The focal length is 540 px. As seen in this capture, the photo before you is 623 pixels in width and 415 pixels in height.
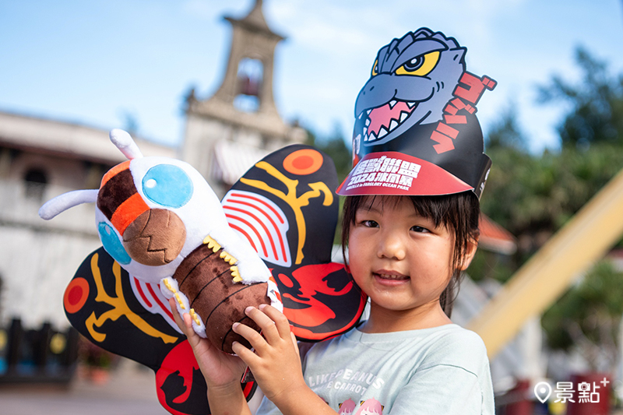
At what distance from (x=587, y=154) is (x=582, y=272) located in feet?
14.0

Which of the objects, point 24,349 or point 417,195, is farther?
point 24,349

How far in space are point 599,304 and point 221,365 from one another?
34.1 ft

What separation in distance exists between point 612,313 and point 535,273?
8.16 metres

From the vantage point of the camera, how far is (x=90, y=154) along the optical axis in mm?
10133

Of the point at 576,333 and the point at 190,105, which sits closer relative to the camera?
the point at 190,105

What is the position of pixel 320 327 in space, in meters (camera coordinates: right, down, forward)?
(0.02, 0.22, 1.01)

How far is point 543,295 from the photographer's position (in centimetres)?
263

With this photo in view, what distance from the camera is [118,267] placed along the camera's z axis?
108 cm

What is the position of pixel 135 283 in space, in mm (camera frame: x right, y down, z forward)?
(-340, 148, 1052)

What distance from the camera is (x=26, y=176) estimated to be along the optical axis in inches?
403

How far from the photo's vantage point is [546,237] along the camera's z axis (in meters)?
13.5

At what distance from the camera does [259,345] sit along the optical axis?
2.84 feet

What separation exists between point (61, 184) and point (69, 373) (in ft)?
15.6

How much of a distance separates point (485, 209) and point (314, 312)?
13.9 metres

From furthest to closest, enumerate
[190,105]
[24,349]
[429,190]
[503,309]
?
[190,105], [24,349], [503,309], [429,190]

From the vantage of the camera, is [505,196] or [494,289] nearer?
[494,289]

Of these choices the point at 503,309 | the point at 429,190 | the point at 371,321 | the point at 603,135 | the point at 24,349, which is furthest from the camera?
the point at 603,135

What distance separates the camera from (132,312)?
1072mm

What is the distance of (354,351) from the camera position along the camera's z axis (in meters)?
1.05

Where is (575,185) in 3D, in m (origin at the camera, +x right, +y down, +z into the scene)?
(6.10, -0.50, 12.56)

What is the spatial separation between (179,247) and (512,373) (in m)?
3.64

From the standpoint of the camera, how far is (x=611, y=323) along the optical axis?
969cm
